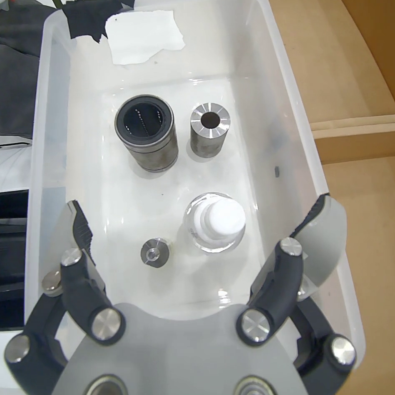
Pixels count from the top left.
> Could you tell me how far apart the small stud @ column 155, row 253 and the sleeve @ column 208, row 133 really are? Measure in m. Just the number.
0.117
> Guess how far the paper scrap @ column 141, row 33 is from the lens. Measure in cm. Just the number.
18.4
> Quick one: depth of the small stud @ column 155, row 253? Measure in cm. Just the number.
16.7
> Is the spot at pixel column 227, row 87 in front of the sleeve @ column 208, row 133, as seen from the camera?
No.
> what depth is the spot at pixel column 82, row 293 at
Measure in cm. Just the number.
7.1
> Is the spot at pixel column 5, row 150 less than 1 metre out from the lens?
Yes.
